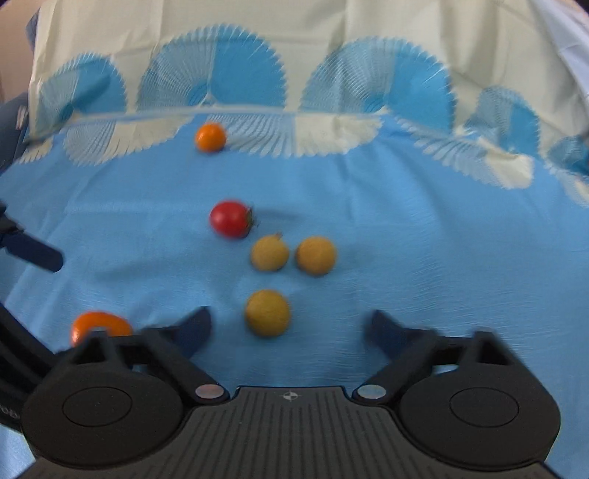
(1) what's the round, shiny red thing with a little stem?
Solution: it looks like a small tomato or similar round fruit.
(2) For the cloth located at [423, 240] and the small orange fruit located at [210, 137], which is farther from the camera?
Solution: The small orange fruit.
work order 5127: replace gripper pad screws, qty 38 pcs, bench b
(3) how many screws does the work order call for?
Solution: 38 pcs
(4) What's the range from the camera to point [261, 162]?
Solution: About 29.4 centimetres.
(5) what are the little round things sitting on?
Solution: a blue cloth with a pale scalloped pattern
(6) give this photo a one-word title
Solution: gripper
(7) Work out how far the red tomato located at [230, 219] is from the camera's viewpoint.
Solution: About 20.3 centimetres.
